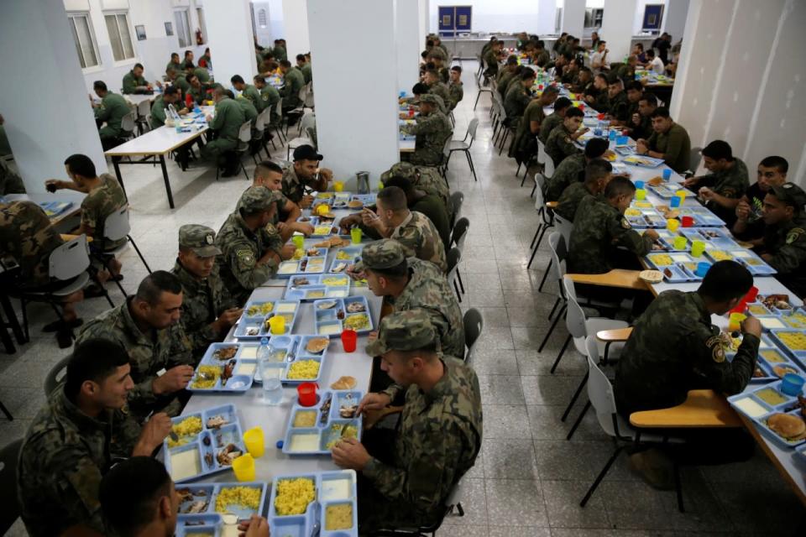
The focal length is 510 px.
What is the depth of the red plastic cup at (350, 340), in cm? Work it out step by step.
Edge pixels: (349, 328), (349, 352)
Real size ≈ 15.7 cm
Size in the image = 352 - 328 = 24 px
Depth = focal length · real size / size in the image = 510 · 15.7 / 24 = 333.6 cm
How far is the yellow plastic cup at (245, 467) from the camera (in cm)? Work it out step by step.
Edge pixels: (245, 453), (245, 481)
Real size ≈ 13.8 cm
Size in the image = 481 - 453 = 28 px
Depth = focal length · real size / size in the image = 510 · 13.8 / 28 = 251.4 cm
